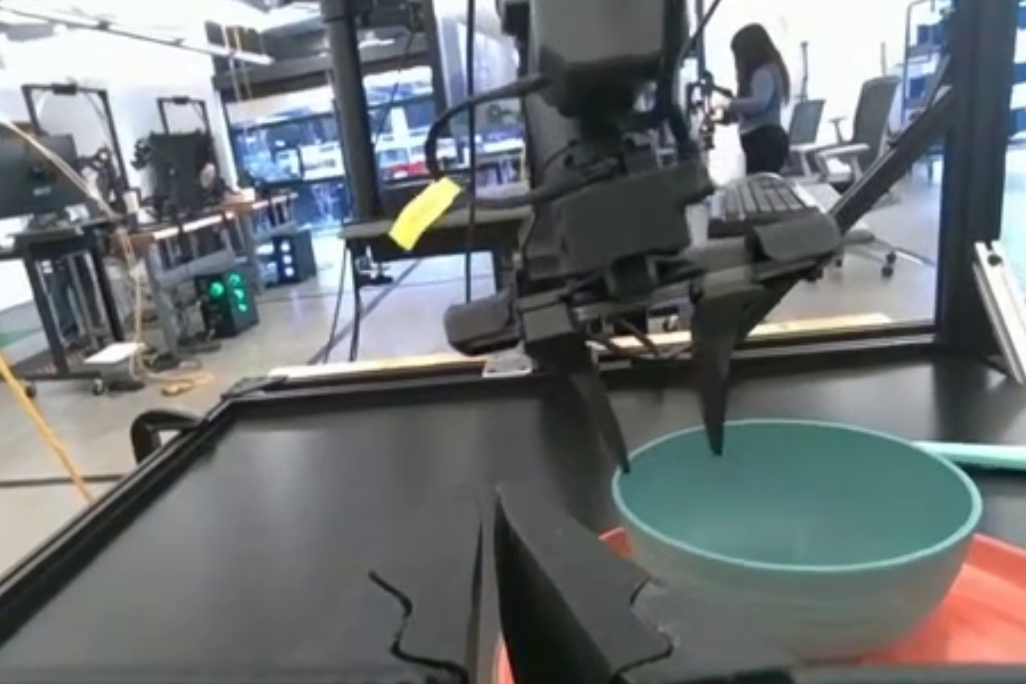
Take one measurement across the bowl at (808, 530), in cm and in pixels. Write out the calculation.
Real span ≈ 14.9 cm
Opposite edges: (645, 446), (942, 594)
Apparent span = √((942 − 645)² + (594 − 446)²) = 332 px
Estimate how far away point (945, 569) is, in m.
0.284
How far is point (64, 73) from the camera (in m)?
5.266
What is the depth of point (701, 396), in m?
0.360
